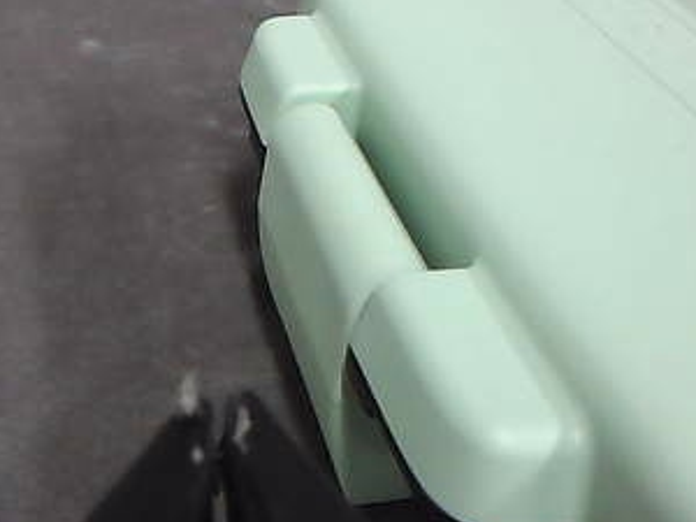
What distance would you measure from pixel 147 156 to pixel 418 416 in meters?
0.217

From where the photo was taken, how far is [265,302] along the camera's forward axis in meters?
0.330

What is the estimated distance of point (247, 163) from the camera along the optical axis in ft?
1.284

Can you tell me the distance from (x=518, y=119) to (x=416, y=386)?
85mm

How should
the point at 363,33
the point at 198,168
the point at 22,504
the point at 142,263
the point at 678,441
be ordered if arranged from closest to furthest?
1. the point at 678,441
2. the point at 22,504
3. the point at 363,33
4. the point at 142,263
5. the point at 198,168

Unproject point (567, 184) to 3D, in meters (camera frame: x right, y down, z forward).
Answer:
(0.047, -0.017, 0.234)

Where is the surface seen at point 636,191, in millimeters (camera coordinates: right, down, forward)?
(61, -15, 234)

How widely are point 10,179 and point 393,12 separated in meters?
0.153

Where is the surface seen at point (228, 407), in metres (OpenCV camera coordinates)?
(-0.032, 0.039, 0.281)

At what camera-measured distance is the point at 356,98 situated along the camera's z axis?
0.281 meters

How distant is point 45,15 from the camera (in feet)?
1.542

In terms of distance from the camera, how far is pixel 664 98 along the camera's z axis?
0.271 metres

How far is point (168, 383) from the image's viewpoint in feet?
0.975

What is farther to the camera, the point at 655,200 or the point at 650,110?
the point at 650,110

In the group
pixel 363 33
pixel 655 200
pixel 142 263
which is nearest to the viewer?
pixel 655 200

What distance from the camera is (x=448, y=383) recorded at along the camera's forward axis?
0.194 m

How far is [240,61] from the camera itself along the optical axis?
45.6 cm

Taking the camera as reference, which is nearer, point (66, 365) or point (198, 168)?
point (66, 365)

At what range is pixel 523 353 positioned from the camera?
0.199 metres

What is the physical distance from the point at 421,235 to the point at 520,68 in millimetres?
62

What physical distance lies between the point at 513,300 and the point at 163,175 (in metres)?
0.199

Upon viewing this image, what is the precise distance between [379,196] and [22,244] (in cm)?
14.2
